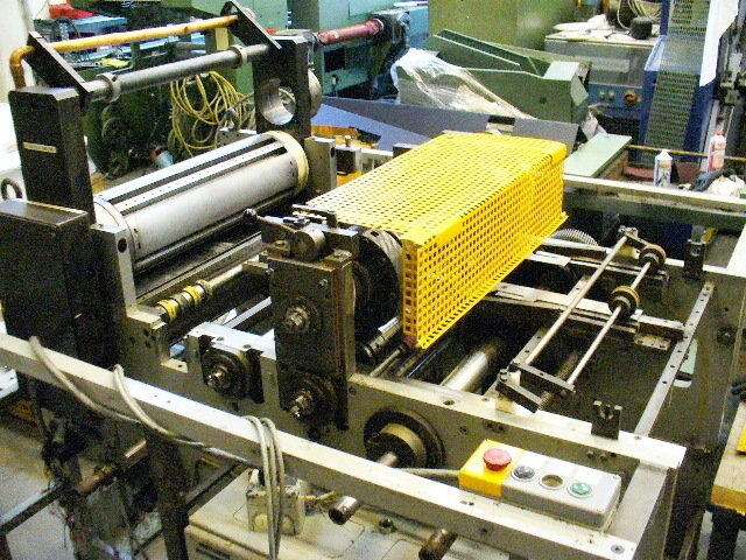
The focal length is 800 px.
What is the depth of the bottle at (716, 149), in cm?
234.7
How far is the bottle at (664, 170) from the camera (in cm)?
224.3
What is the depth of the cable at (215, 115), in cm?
300.0
